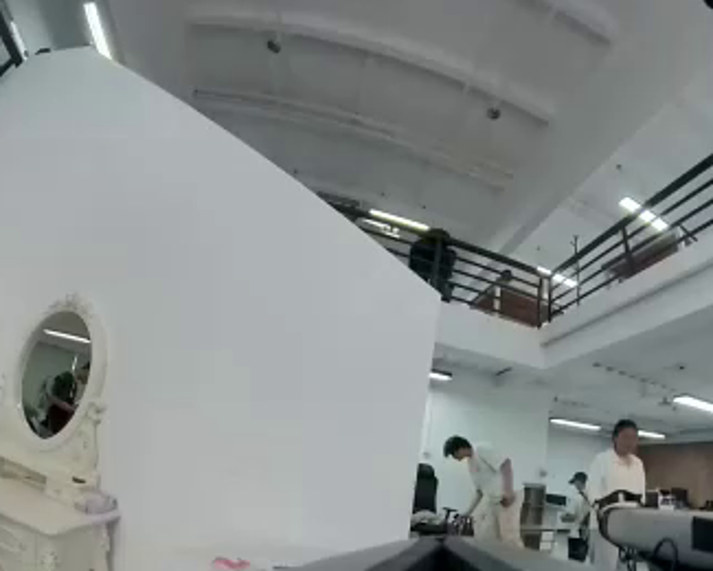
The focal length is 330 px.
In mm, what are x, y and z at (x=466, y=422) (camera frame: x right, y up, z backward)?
(1415, -1782, -3929)

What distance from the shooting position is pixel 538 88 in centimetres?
419.0

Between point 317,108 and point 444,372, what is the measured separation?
457.8 centimetres

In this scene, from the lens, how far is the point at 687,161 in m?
3.596

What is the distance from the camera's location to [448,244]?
376.2 centimetres

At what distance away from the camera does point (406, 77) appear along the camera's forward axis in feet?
15.564

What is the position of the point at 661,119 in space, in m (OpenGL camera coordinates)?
(3.956, 2.681, -3.444)

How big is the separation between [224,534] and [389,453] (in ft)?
2.540

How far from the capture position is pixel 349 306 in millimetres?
1596

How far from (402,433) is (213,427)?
0.807 m

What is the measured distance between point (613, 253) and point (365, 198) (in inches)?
187.65

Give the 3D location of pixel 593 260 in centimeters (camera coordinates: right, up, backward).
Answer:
(265.2, 43.6, -327.1)

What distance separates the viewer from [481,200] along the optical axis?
6081 mm

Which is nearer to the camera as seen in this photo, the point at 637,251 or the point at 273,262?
the point at 273,262

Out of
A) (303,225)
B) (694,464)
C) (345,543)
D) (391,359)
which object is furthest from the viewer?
(694,464)

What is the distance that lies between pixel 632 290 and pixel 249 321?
9.222 feet

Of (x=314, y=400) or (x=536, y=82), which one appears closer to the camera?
(x=314, y=400)

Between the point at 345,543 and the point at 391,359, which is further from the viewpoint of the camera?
the point at 391,359

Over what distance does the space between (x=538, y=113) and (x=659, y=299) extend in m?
3.655

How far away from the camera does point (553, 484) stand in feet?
14.183

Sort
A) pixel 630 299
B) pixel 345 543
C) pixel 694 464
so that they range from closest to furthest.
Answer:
1. pixel 345 543
2. pixel 630 299
3. pixel 694 464

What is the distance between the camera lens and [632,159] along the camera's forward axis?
4154 millimetres

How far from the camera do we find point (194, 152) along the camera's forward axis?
1.927 metres
